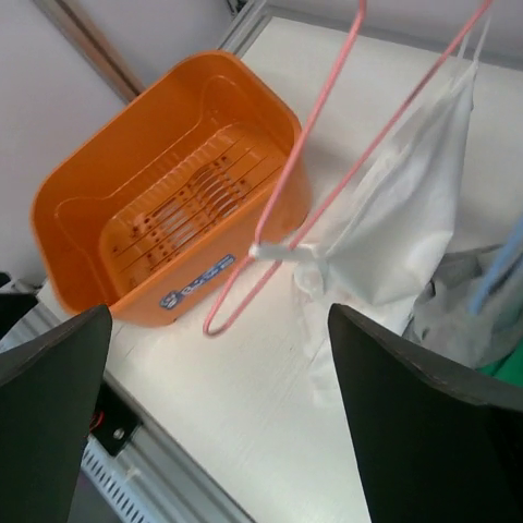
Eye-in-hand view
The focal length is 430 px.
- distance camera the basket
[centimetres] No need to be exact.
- 74 centimeters
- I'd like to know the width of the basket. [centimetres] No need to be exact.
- 38 centimeters
